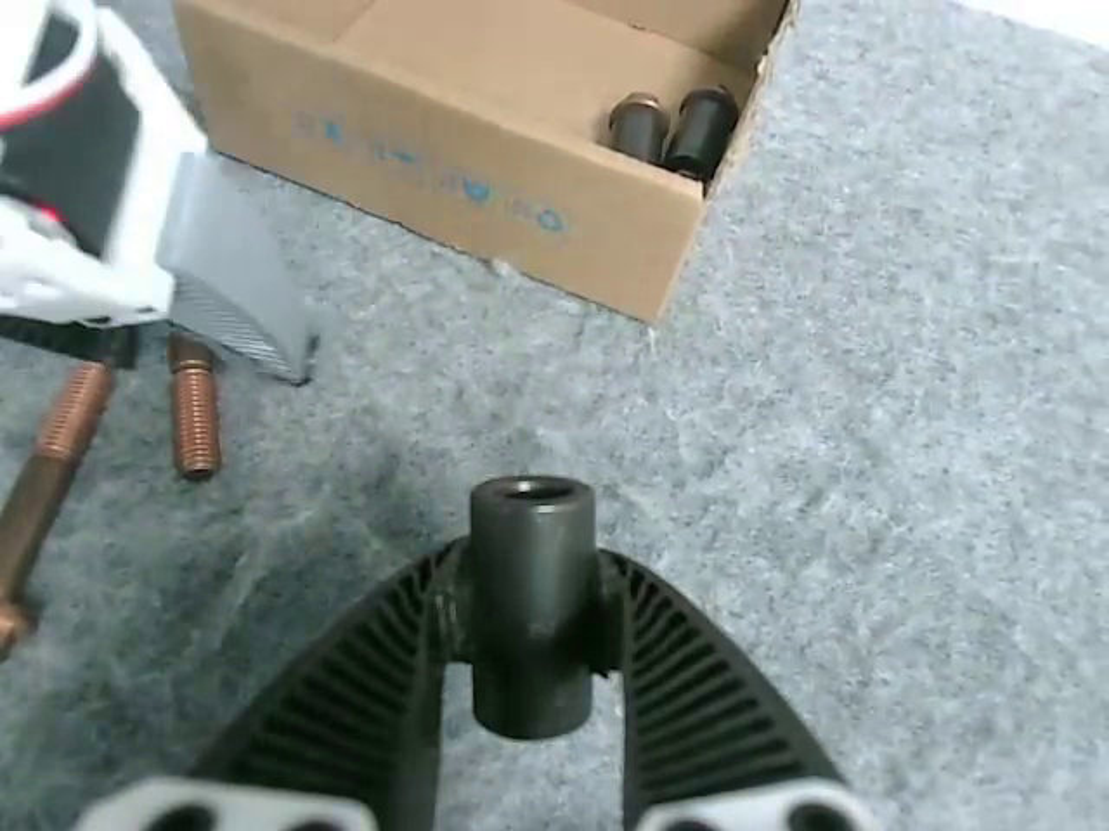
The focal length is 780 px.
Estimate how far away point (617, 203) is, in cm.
20.2
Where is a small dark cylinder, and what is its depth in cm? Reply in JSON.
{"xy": [532, 561], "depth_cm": 10.8}
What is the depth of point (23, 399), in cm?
19.2
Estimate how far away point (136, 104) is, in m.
0.13
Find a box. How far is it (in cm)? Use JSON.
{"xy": [453, 116], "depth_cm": 19.9}
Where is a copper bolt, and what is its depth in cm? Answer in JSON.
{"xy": [198, 457], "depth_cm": 18.5}
